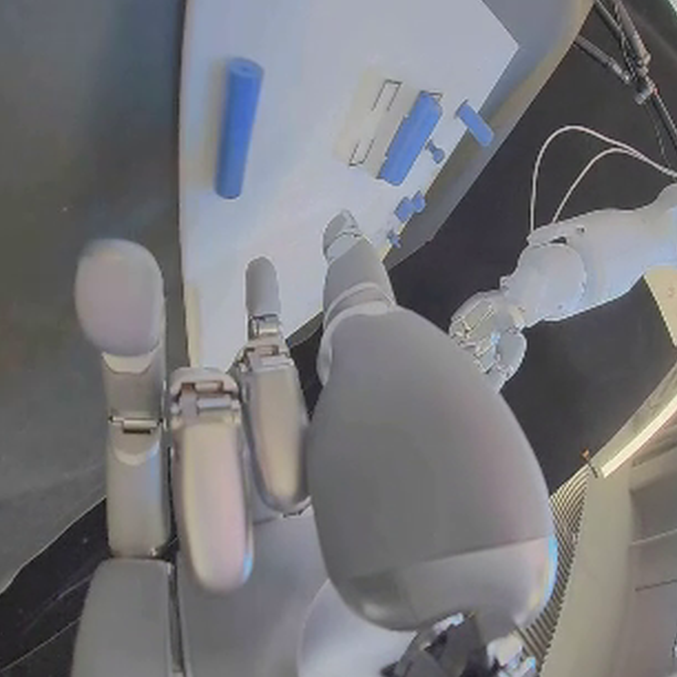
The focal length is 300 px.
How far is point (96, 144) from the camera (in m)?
0.08
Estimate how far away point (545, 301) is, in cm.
35.0
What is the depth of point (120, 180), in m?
0.10
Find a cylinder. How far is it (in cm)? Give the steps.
Position in the image: (235, 127)
Edge pixels: (232, 198), (244, 57)
Apparent size = √((244 - 232)² + (198 - 57)²) = 142 px
Actual size ≈ 4.9 cm
Distance = focal length × actual size / apparent size = 300 × 4.9 / 142 = 10.4 cm
